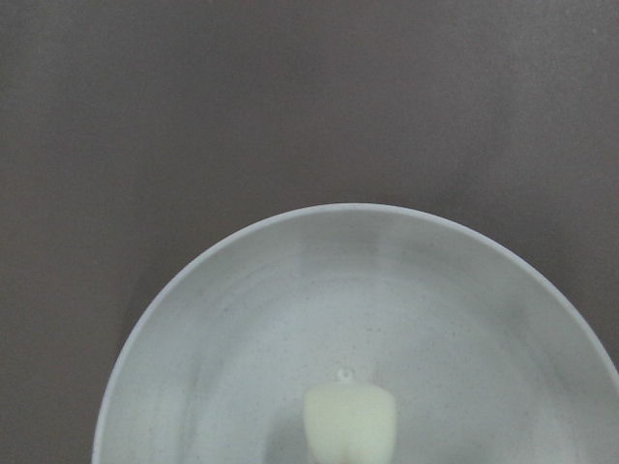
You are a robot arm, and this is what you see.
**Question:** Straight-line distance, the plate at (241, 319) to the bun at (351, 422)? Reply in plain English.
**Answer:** The real-world distance between the plate at (241, 319) and the bun at (351, 422) is approximately 2.5 in.

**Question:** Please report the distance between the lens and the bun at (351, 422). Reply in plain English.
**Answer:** Seen from the camera, the bun at (351, 422) lies at a depth of 6.2 in.

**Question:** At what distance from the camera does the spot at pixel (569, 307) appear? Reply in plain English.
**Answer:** The camera's distance to the spot at pixel (569, 307) comes out to 6.2 in.

